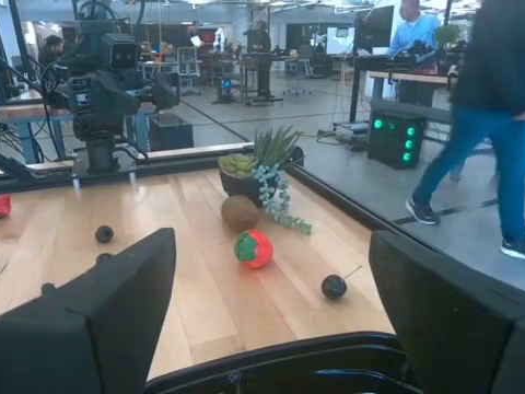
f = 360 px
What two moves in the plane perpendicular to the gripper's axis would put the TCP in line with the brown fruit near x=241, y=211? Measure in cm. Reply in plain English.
To line the gripper up with the brown fruit near x=241, y=211 in its own frame, it should move 0.7 centimeters left and 13.8 centimeters down.

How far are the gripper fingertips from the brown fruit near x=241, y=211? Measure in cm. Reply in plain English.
The straight-line distance between the gripper tips and the brown fruit near x=241, y=211 is 38.1 centimeters.

